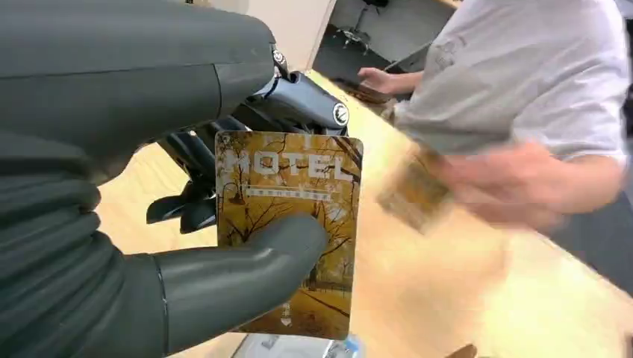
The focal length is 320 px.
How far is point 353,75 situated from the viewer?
1.824 metres
